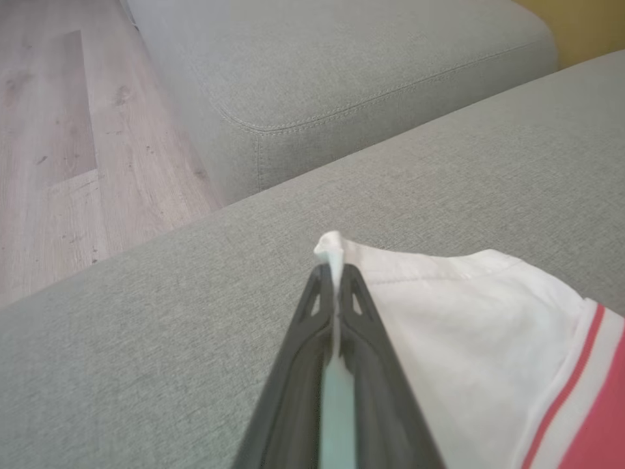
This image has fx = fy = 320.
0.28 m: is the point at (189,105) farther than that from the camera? yes
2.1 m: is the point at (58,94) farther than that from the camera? no
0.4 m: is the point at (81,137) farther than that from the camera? yes
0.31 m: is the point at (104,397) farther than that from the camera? no
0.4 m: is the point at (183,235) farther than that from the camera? no
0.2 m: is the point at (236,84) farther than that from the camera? yes
